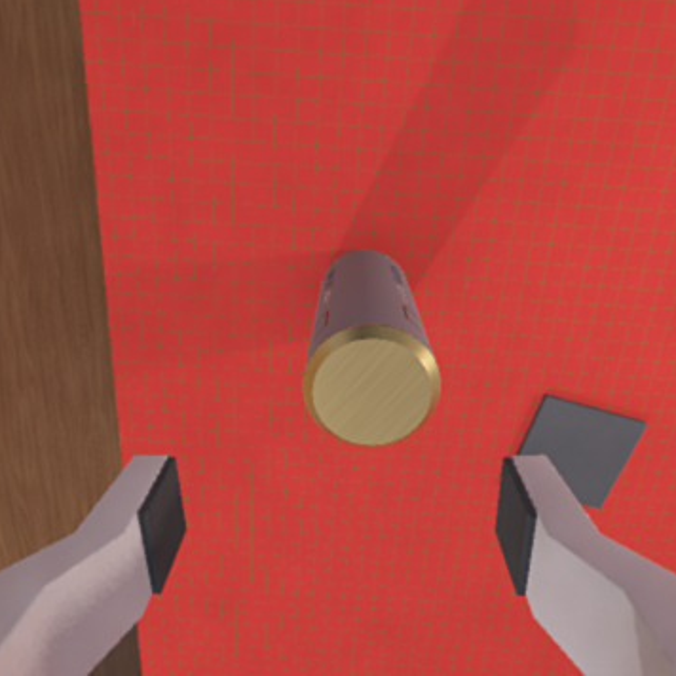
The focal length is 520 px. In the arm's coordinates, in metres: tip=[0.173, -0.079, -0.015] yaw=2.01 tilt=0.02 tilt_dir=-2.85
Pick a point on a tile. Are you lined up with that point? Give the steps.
Tile: pixel (582, 445)
Spot straight below the gripper: (343, 363)
Offset right in the image ≈ 0.158 m
Offset up in the image ≈ -0.122 m
Image right, in the arm's axes = (cos(yaw), sin(yaw)) = (cos(2.01), sin(2.01)) = (-0.425, 0.905)
Image up, in the arm's axes = (-sin(yaw), cos(yaw)) = (-0.905, -0.425)
Move = offset right · image right + offset up · image up = 0.158 · (-0.425, 0.905) + (-0.122) · (-0.905, -0.425) = (0.043, 0.195) m
Goal = tip + move = (0.173, -0.079) + (0.043, 0.195) = (0.216, 0.116) m
Length of the move = √(0.043² + 0.195²) = 0.200 m
Lined up (within 0.02 m)? 0.200 ≥ 0.02, so no
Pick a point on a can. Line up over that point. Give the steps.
Can: pixel (369, 356)
Spot straight below the gripper: (343, 363)
Offset right in the image ≈ 0.009 m
Offset up in the image ≈ 0.003 m
Image right, in the arm's axes = (cos(yaw), sin(yaw)) = (cos(2.01), sin(2.01)) = (-0.425, 0.905)
Image up, in the arm's axes = (-sin(yaw), cos(yaw)) = (-0.905, -0.425)
Move = offset right · image right + offset up · image up = 0.009 · (-0.425, 0.905) + 0.003 · (-0.905, -0.425) = (-0.007, 0.007) m
Goal = tip + move = (0.173, -0.079) + (-0.007, 0.007) = (0.166, -0.072) m
Length of the move = √((-0.007)² + 0.007²) = 0.010 m
Lined up before the move (within 0.02 m)? 0.010 < 0.02, so yes
